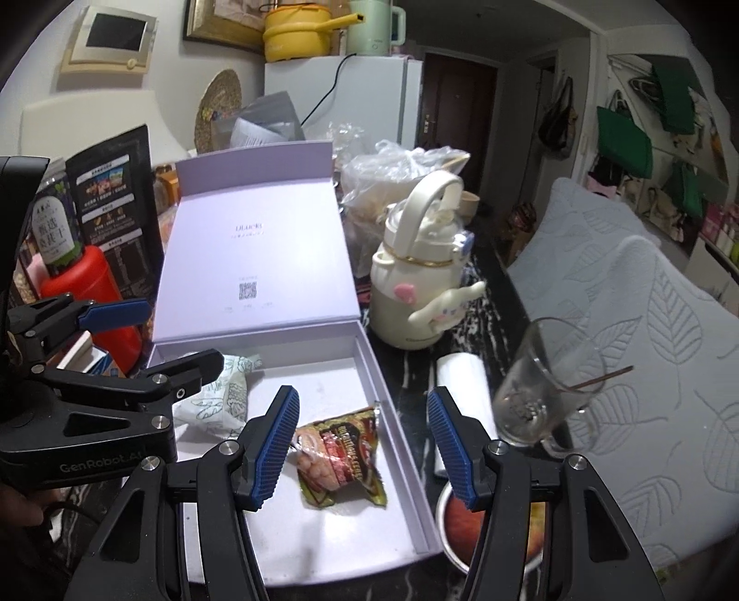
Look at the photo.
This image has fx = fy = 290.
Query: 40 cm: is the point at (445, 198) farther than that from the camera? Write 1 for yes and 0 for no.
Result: 0
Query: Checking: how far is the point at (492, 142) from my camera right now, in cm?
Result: 279.2
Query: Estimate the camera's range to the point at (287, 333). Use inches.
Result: 10.6
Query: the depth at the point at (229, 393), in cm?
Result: 22.3
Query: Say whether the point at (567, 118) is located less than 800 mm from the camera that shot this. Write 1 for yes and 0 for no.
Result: 0
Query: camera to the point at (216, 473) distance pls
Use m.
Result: 0.064
